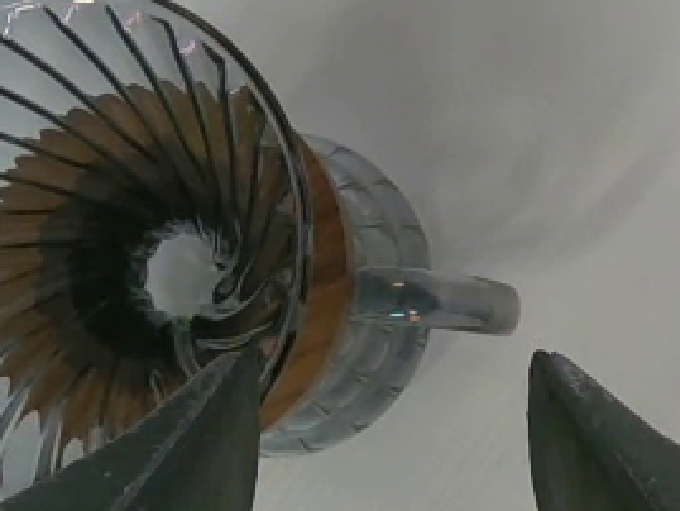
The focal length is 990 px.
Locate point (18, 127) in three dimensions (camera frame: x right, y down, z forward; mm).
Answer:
(-75, -30, 235)

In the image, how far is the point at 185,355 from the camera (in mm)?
257

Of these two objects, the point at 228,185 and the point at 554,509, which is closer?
the point at 554,509

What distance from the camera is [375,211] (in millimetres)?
342

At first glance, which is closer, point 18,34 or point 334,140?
point 18,34

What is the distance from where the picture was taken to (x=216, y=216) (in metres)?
0.261

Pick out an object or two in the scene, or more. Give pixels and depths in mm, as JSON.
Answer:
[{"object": "dripper", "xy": [56, 228], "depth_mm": 257}]

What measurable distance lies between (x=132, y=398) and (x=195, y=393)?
128mm

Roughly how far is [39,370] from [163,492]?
0.156 m

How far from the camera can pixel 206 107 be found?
22.4 cm

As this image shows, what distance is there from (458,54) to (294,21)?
0.062 metres

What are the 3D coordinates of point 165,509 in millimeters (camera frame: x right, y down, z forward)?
(-16, 24, 93)

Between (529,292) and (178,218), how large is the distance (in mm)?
131

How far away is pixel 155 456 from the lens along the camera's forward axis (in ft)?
0.337

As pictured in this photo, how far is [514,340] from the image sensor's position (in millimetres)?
338

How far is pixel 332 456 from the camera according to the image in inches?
13.61

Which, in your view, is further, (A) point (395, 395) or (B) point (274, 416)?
(A) point (395, 395)

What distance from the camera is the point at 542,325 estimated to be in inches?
13.25
